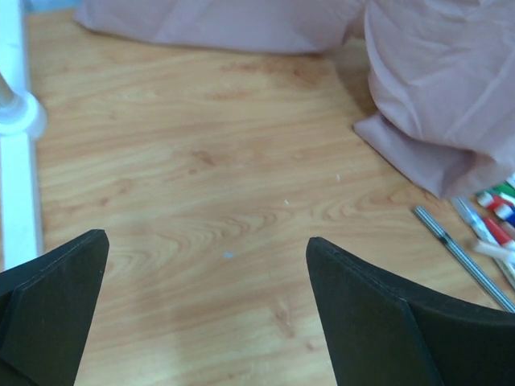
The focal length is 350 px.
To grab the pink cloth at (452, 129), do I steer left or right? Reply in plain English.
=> I'm going with right.
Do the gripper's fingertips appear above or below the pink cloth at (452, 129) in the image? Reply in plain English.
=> In the image, the gripper's fingertips are below the pink cloth at (452, 129).
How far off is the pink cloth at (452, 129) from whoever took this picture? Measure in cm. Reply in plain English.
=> About 30.4 cm.
